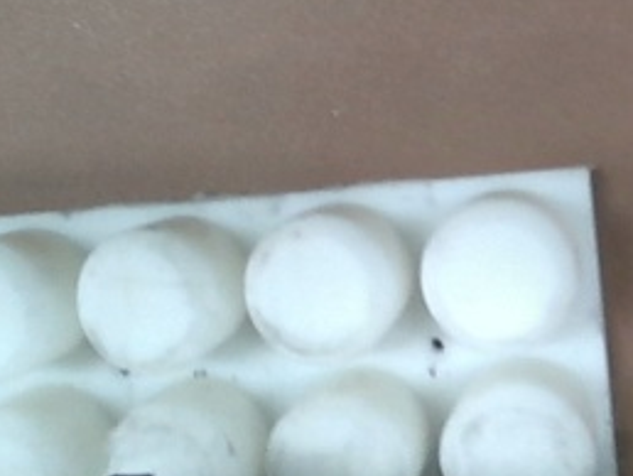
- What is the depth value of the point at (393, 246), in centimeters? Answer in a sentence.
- I'd estimate 17.1 centimeters.
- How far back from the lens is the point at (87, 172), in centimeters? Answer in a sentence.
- That's 20.2 centimeters.
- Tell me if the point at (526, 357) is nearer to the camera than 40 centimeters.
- yes
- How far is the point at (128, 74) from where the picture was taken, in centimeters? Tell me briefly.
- Around 19.5 centimeters.
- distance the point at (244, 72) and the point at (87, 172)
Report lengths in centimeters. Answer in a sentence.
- They're about 3.9 centimeters apart.
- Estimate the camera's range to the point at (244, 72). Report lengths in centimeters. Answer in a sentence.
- It's about 18.8 centimeters away.
